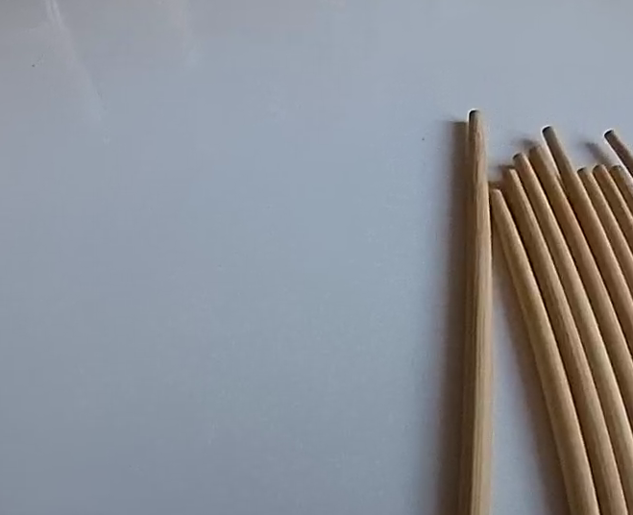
Prompt: How much distance separates the camera from the spot at pixel <495, 31>?
Response: 21.4 centimeters

Prompt: How much distance separates the camera from the spot at pixel <43, 79>?
Response: 20.4 centimeters

Prompt: How much distance separates the camera from the spot at pixel <353, 70>?
Response: 19.7 centimeters

Prompt: How much distance separates the camera from the spot at pixel <557, 271>?
Response: 14.7 centimeters

Prompt: How much distance separates the camera from the spot at pixel <4, 502>?
Response: 11.7 centimeters

Prompt: How much distance separates the camera from the spot at pixel <216, 3>?
Response: 22.7 centimeters

